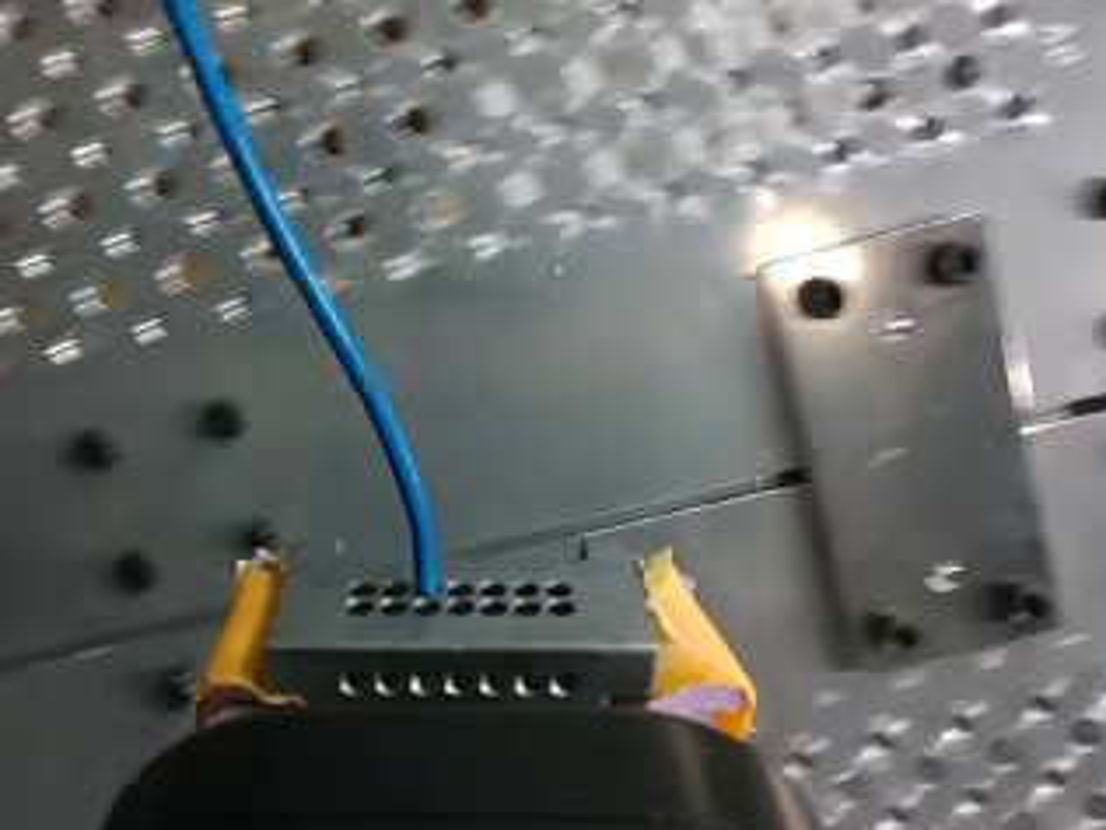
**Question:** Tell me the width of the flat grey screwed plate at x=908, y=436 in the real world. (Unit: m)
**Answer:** roughly 0.050m

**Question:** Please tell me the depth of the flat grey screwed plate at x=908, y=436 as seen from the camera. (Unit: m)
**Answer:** Close to 0.242m.

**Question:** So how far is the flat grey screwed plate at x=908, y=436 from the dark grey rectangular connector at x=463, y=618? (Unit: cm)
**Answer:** It's about 16.7cm.

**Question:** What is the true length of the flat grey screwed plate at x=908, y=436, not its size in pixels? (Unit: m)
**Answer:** That's around 0.100m.

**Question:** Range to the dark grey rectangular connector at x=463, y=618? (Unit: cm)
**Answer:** 11.4cm or so.

